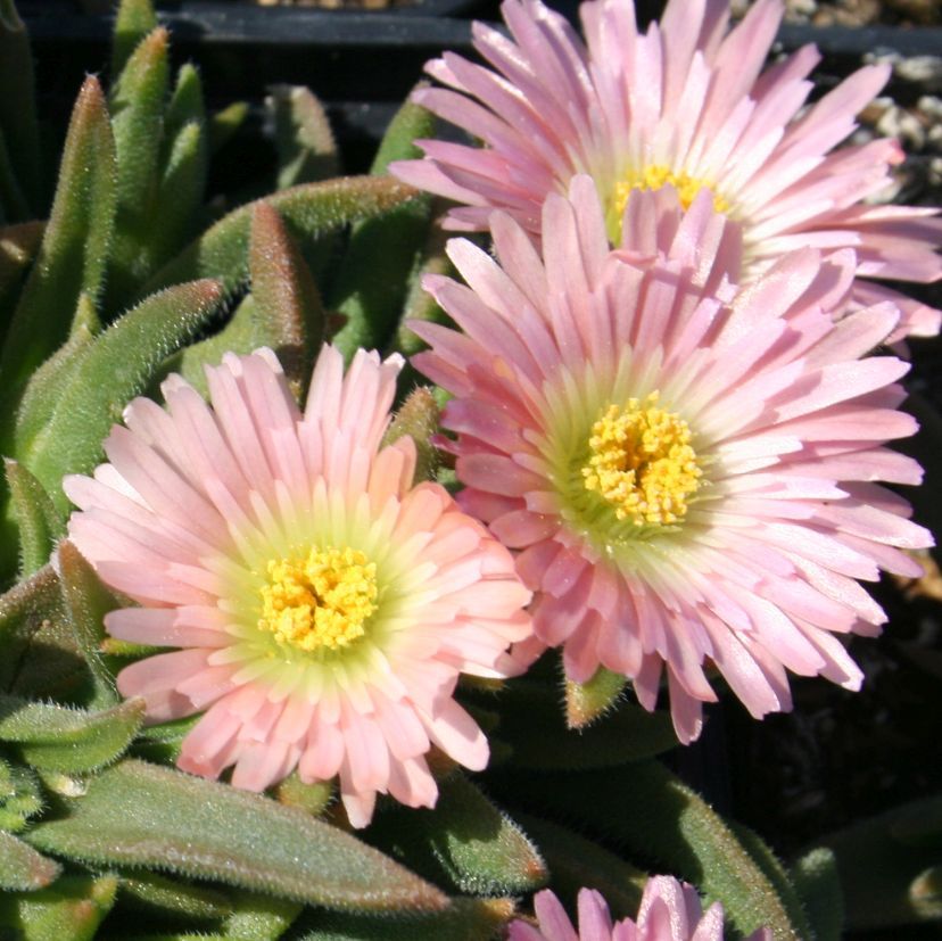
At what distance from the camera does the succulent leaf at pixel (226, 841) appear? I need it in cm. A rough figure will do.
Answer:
About 13 centimeters from the camera.
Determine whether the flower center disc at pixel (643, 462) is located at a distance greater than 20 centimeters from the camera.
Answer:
No
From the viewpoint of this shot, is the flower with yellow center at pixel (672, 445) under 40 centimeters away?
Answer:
Yes
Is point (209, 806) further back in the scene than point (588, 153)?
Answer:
No
